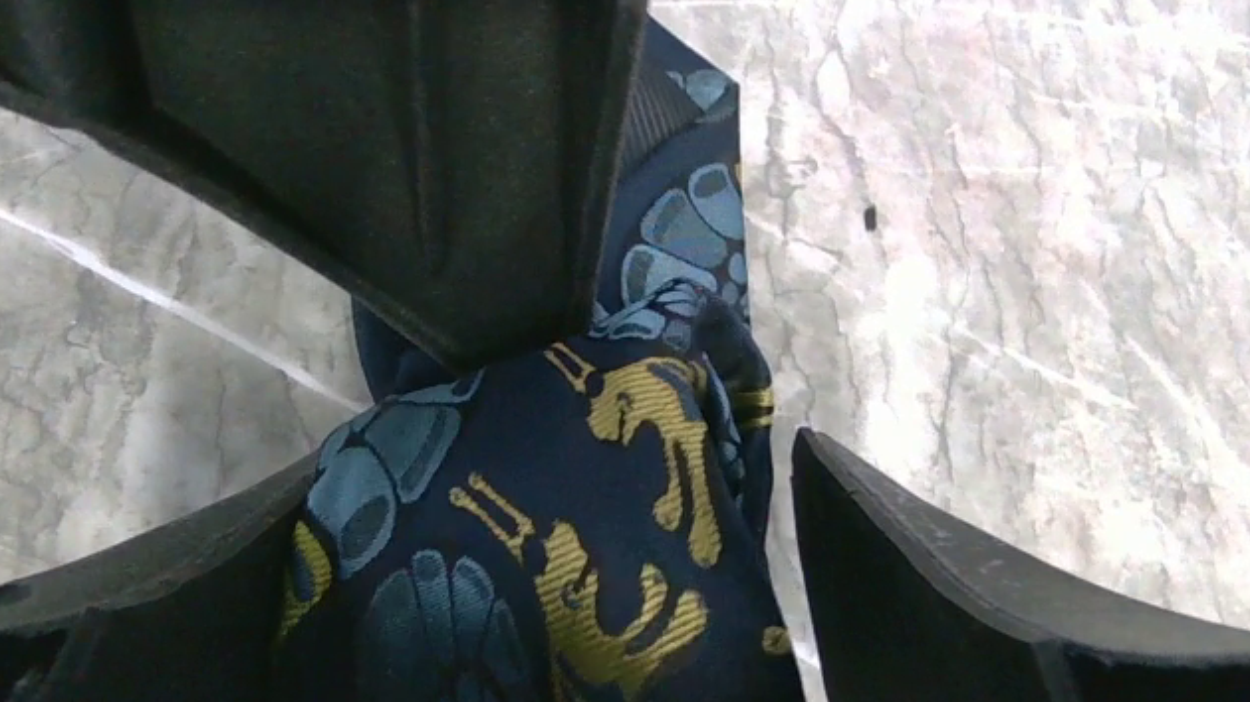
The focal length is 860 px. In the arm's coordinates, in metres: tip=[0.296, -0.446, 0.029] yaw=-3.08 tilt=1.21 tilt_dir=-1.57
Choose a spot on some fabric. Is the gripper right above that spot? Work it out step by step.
Fabric: pixel (534, 657)
Spot straight below the gripper: (593, 446)
Error right in the picture ≈ -0.011 m
Error up in the picture ≈ -0.033 m
Picture right, in the arm's axes = (cos(yaw), sin(yaw)) = (cos(-3.08), sin(-3.08)) = (-0.998, -0.062)
Picture up, in the arm's axes = (-sin(yaw), cos(yaw)) = (0.062, -0.998)
Move = error right · picture right + error up · picture up = -0.011 · (-0.998, -0.062) + (-0.033) · (0.062, -0.998) = (0.009, 0.034) m
Target = tip + move = (0.296, -0.446) + (0.009, 0.034) = (0.305, -0.412) m
Distance to move = √(0.009² + 0.034²) = 0.035 m
Lined up (within 0.02 m)? 0.035 ≥ 0.02, so no
